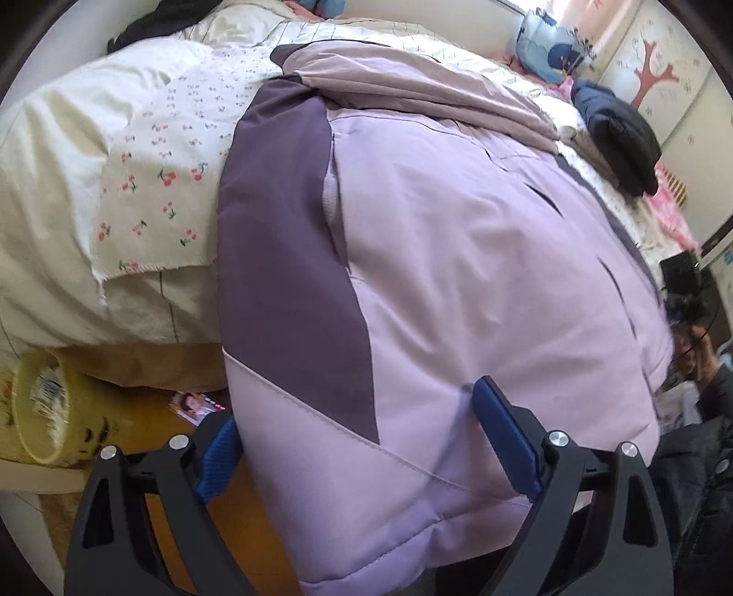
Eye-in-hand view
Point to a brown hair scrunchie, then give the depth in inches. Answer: Not found
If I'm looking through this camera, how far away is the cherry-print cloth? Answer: Approximately 6.3 inches
